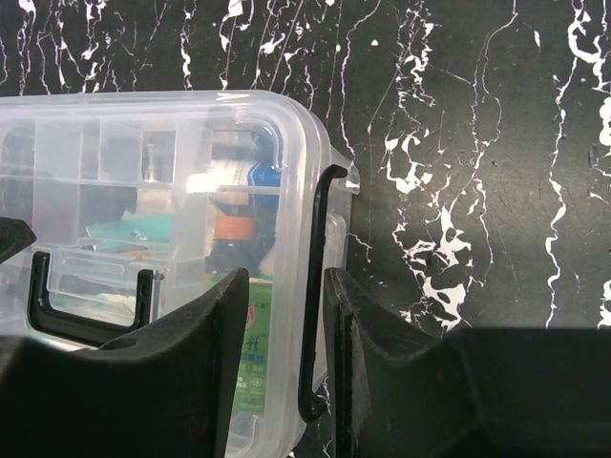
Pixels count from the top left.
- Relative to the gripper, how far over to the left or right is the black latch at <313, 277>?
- The left/right displacement of the black latch at <313, 277> relative to the tool tip is 1.1 centimetres to the right.
